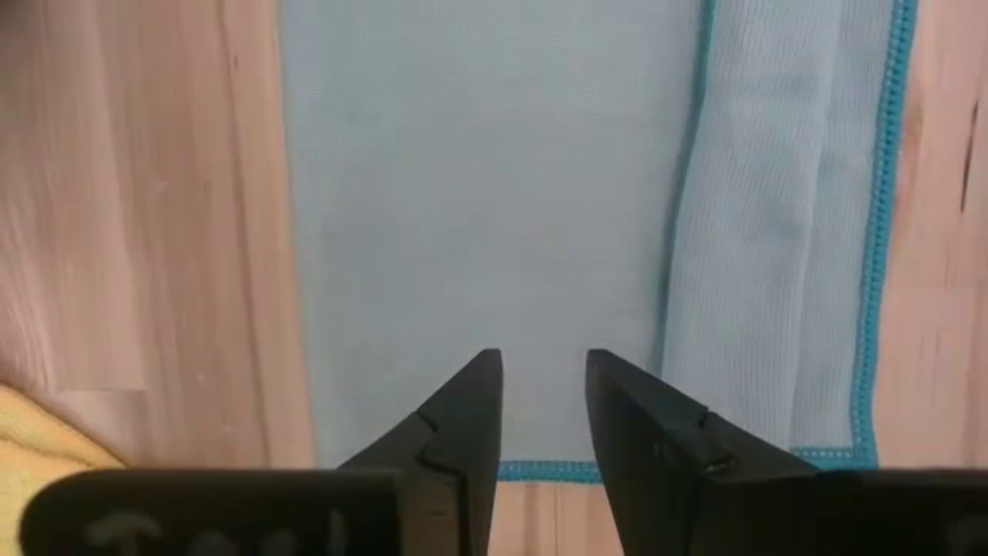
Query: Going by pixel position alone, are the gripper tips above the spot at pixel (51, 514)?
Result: Yep
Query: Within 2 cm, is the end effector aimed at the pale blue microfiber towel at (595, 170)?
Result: Nope
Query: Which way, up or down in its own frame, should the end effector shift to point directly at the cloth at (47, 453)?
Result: Down
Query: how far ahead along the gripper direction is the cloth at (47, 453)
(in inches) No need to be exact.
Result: 1 in
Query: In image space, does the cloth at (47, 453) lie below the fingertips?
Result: Yep
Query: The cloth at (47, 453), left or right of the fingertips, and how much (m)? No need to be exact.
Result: Left 0.14 m
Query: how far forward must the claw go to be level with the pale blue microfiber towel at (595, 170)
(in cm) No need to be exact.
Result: 4 cm
